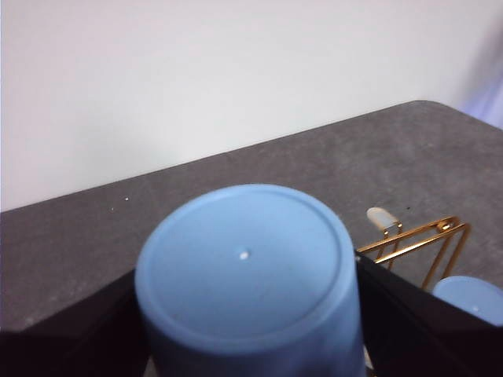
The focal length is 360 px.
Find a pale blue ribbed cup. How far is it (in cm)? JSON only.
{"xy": [245, 282], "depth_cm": 8.6}
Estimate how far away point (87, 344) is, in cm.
7.8
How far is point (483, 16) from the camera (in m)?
0.846
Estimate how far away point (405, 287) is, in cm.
9.9
